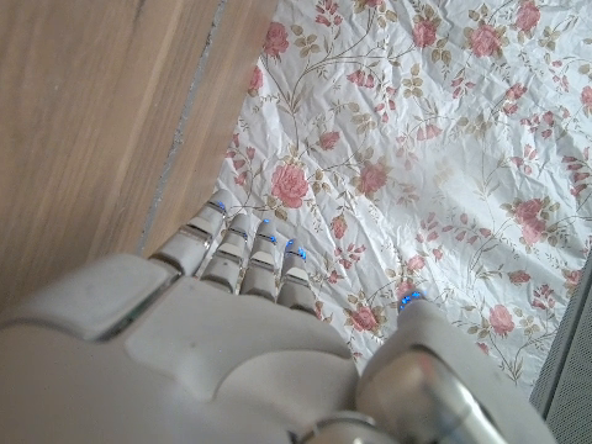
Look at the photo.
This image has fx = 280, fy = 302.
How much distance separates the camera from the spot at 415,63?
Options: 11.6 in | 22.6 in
22.6 in
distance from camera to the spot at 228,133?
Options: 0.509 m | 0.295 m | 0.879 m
0.509 m
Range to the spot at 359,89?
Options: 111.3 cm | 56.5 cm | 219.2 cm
56.5 cm
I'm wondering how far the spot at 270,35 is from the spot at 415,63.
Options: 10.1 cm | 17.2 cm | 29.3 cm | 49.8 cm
29.3 cm
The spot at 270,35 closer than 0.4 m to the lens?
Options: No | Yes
No
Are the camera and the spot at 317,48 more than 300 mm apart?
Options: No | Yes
Yes
